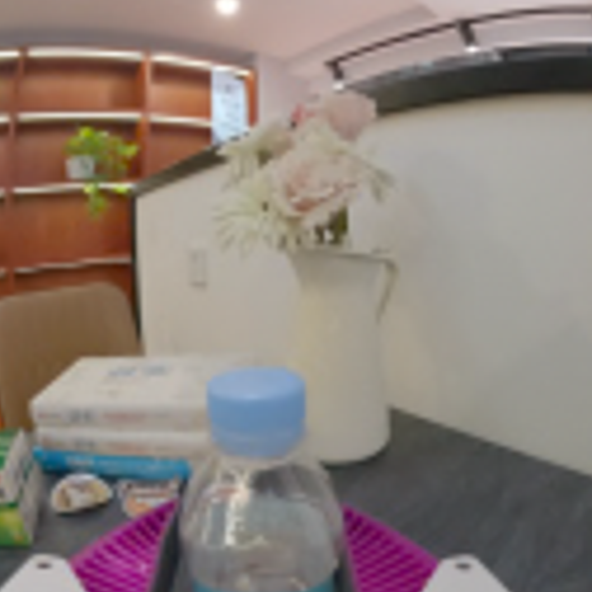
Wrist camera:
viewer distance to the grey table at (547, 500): 28.1 centimeters.
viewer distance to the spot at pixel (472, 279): 42.7 centimeters.
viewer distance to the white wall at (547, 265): 35.6 centimeters.
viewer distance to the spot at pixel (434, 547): 24.6 centimeters.
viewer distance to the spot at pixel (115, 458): 33.4 centimeters.
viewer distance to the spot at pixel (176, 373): 42.4 centimeters.
